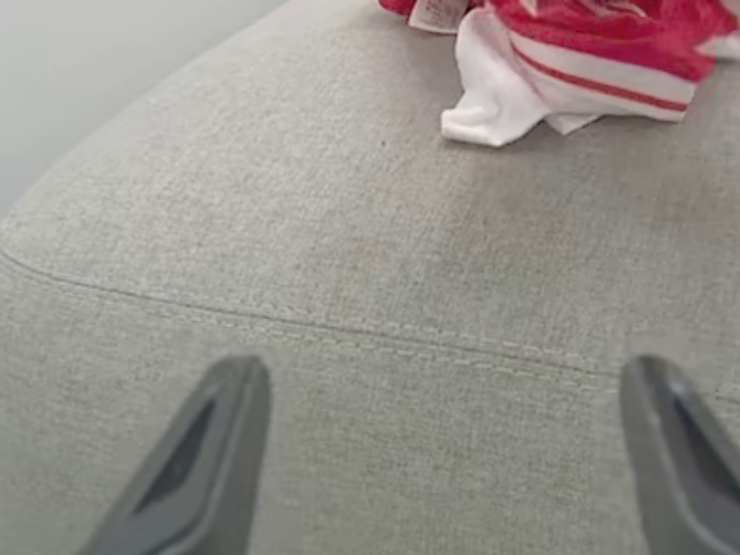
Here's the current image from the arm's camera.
(1) Estimate how far from the lens the spot at <38, 12> is.
Solution: About 74.2 cm.
(2) distance from the spot at <393, 159> to the spot at <78, 346>?
Solution: About 13.4 cm.
(3) Range to the spot at <48, 323>?
Solution: About 35.7 cm.
(4) the depth at the spot at <672, 114>?
Solution: About 33.7 cm.
(5) What distance separates the spot at <329, 550> from the spot at <48, 323>?
Solution: About 13.6 cm.
(6) Give the depth of the spot at <482, 372> relative to the camera.
Solution: About 28.4 cm.
(7) please estimate depth for the spot at <78, 346>
Solution: About 34.8 cm.
(8) Depth estimate for the spot at <393, 159>, please.
Solution: About 35.2 cm.
